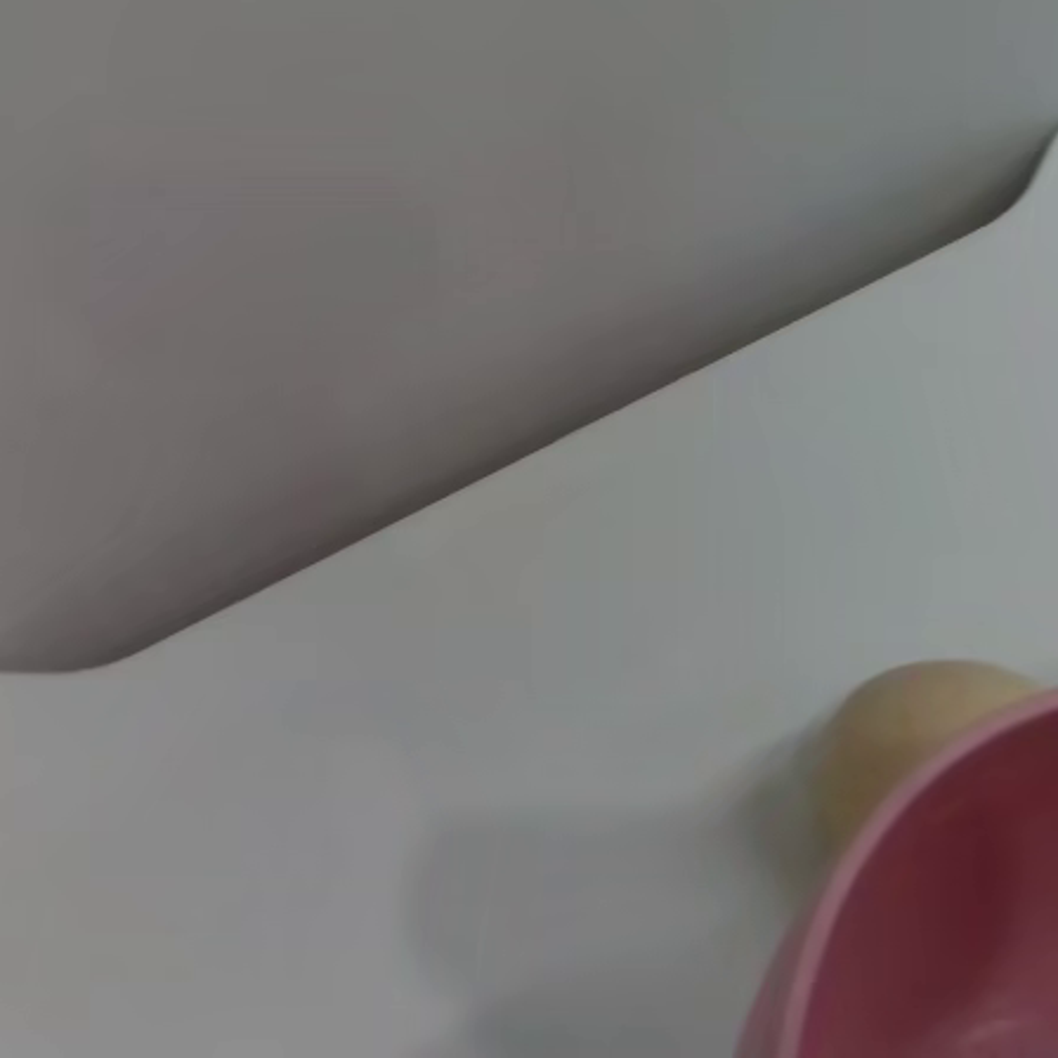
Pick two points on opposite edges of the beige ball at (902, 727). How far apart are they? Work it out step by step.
Physical span ≈ 4.9 cm
Edge pixels: (810, 803), (979, 664)
Apparent span = sqrt((979 - 810)^2 + (803 - 664)^2) = 219 px
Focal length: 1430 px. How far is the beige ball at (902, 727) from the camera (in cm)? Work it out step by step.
Distance from the camera = focal length * physical span / apparent span = 1430 * 4.9 / 219 = 32.0 cm
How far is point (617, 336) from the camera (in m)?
0.458
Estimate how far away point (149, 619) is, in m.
0.452
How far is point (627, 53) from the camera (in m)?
0.376
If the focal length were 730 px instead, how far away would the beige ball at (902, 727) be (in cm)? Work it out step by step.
Distance from the camera = focal length * physical span / apparent span = 730 * 4.9 / 219 = 16.3 cm
